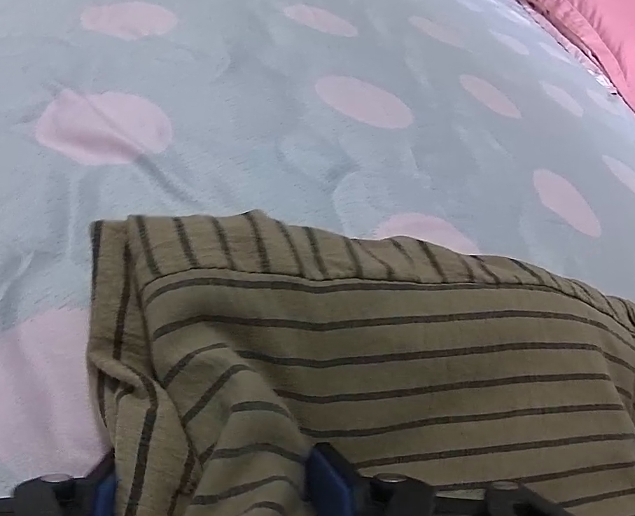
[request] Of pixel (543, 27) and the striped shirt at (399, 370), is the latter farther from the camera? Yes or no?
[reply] No
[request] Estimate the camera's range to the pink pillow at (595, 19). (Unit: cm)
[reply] 86.9 centimeters
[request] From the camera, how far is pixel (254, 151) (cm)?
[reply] 27.1 centimeters
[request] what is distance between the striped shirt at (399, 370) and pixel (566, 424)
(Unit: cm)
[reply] 6.3 centimeters
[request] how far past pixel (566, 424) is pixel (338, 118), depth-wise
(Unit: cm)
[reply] 17.4 centimeters
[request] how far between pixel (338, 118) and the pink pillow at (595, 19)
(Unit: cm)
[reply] 87.2 centimeters
